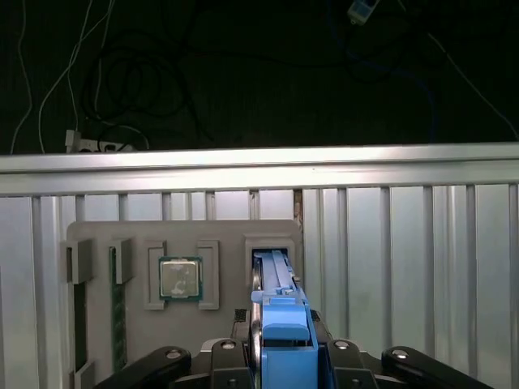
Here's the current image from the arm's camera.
To tow the processor chip at x=180, y=278 closer to the centre of the photo, which side of it should the rope be tied to, right or left?
right

Would nudging the camera leftward bring the processor chip at x=180, y=278 closer to the middle of the view?
yes

Which would a tape measure from the camera show a smaller reading for, the processor chip at x=180, y=278 or the disk?
the disk

